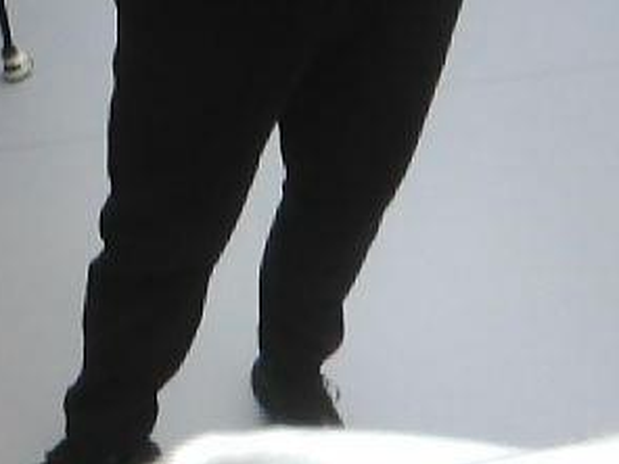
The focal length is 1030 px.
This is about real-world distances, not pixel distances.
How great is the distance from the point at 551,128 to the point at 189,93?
1.464 m

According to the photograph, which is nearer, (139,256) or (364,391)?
(139,256)

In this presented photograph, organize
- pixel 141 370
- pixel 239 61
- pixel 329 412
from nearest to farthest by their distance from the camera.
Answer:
pixel 239 61
pixel 141 370
pixel 329 412

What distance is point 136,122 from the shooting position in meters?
1.026

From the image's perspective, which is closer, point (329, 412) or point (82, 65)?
point (329, 412)

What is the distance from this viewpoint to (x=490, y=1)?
2.772 metres

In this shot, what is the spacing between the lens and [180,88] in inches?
38.75

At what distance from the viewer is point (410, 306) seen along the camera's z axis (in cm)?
185.3

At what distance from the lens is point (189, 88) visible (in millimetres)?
983

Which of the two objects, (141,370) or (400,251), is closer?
(141,370)

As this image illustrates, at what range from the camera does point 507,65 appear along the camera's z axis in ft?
8.252

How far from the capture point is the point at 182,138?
3.347 feet

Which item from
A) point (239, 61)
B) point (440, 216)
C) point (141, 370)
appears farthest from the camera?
point (440, 216)

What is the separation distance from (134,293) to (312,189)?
0.836ft

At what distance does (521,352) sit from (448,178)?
1.636 ft

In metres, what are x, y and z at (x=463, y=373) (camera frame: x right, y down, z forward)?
(0.248, 0.232, 1.728)

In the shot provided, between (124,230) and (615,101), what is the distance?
1562 millimetres

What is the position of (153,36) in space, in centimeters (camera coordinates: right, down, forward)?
(-14.5, -18.2, 96.0)

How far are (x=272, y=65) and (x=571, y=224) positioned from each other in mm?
1191

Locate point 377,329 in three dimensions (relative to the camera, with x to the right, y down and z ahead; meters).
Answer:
(0.116, 0.168, 1.802)

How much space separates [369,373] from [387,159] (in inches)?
22.94

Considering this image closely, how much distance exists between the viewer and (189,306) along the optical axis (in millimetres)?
1215

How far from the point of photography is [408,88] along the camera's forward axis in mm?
1154
